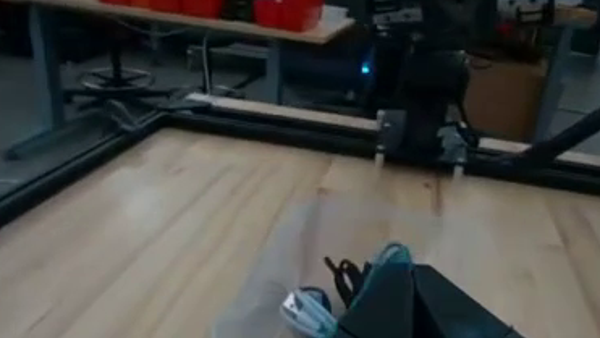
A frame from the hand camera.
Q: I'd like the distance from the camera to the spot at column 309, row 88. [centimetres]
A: 281.2 centimetres.
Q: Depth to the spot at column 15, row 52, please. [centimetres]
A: Maybe 441.4 centimetres.
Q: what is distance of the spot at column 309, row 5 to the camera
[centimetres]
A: It's about 216.5 centimetres away.
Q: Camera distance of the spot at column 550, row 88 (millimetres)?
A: Approximately 2251 millimetres.
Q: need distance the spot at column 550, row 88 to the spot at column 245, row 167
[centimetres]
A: About 202.6 centimetres apart.
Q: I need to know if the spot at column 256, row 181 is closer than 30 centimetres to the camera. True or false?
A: false
